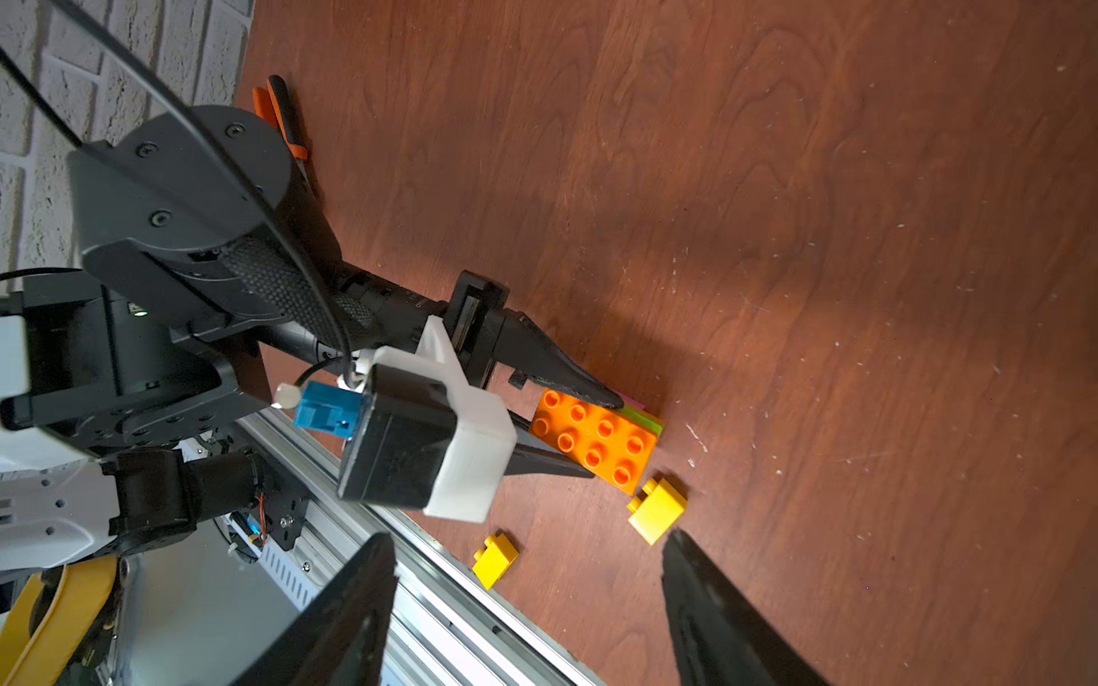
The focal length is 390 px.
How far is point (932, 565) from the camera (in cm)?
18.8
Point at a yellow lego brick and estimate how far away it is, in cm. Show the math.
Position in the image: (661, 508)
Edges: (635, 528), (673, 488)
Span in the image = √((673 - 635)² + (528 - 488)²) = 55 px
Real span ≈ 3.4 cm
Distance from the camera = focal length × real span / span in the image = 390 × 3.4 / 55 = 24.1 cm
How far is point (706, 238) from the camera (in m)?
0.24
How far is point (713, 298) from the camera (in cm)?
23.8
